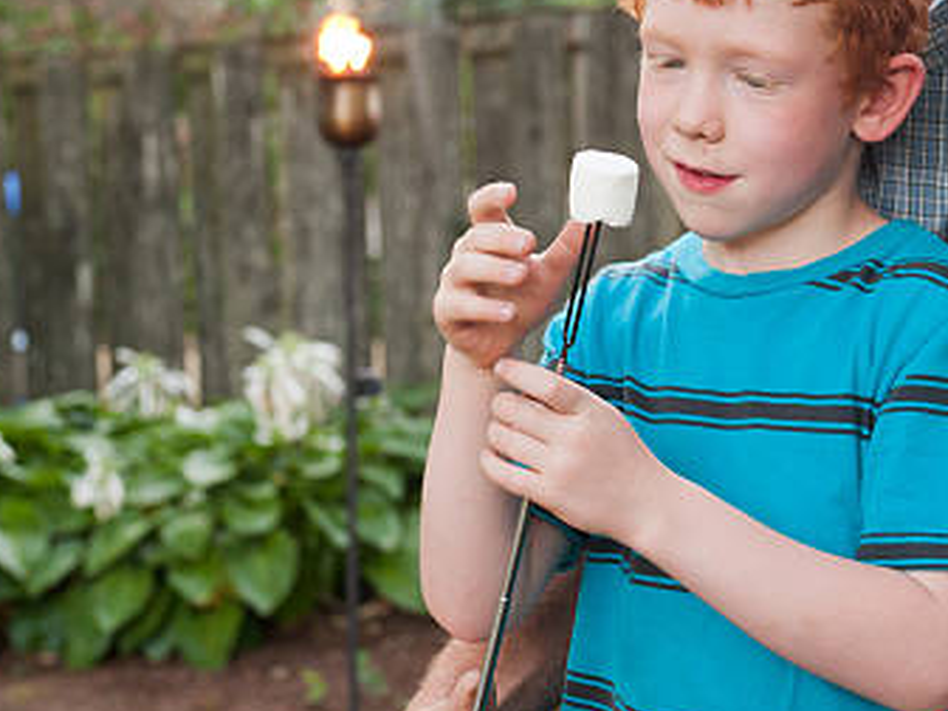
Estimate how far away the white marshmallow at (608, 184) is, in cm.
116.4
